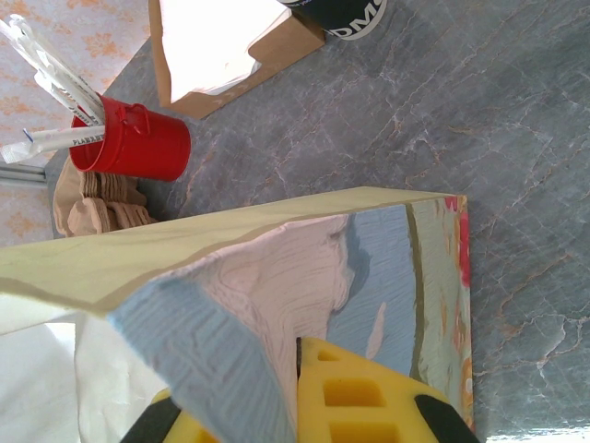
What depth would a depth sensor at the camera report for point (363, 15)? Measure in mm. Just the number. 313
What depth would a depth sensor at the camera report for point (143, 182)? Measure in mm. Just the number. 558
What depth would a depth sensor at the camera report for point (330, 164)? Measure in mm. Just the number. 359
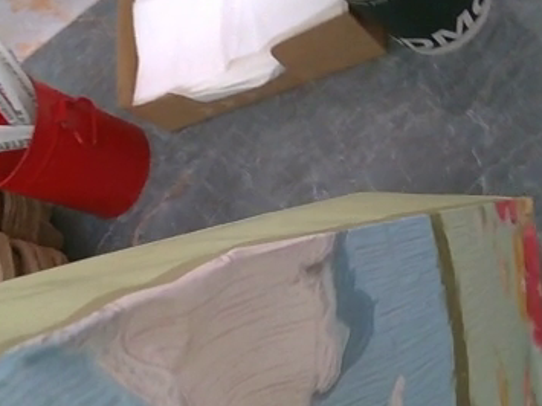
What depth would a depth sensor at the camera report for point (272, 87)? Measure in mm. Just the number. 452
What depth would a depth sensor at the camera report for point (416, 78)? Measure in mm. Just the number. 397
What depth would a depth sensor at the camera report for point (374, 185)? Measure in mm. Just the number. 396
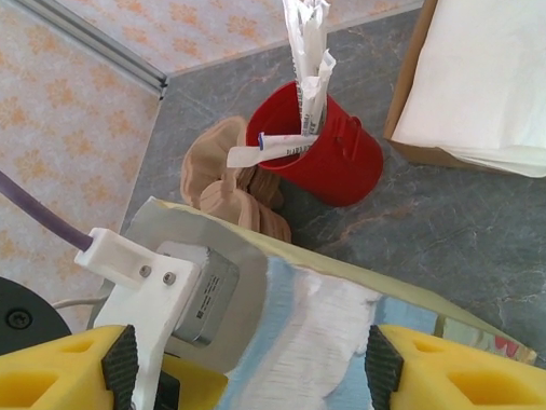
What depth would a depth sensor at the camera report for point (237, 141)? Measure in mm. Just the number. 475
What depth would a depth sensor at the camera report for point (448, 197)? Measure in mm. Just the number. 402
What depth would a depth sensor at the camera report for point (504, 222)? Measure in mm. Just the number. 366
